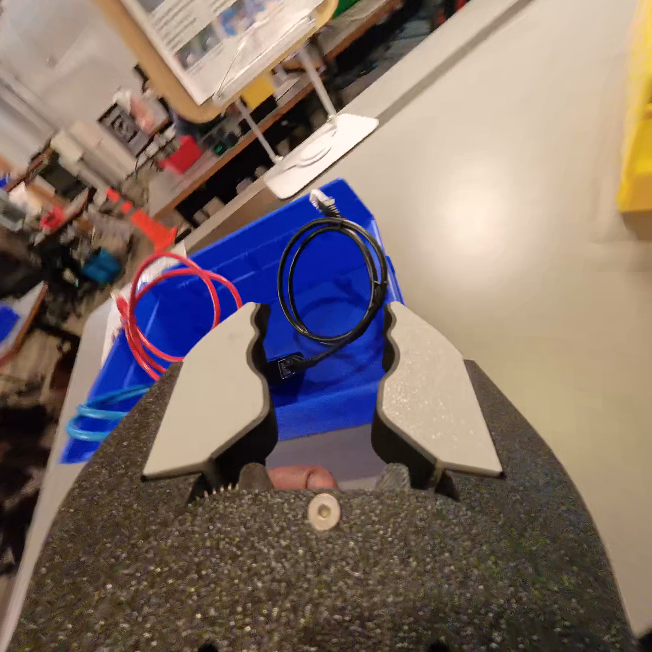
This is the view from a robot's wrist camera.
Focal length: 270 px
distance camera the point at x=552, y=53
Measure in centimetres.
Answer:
37.6 centimetres or so.
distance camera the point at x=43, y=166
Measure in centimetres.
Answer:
428.5 centimetres or so.
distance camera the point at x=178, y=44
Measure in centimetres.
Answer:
42.9 centimetres or so.
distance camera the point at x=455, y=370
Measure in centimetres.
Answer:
8.6 centimetres or so.
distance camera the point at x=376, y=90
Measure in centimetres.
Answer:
58.2 centimetres or so.
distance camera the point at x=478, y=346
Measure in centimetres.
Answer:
22.6 centimetres or so.
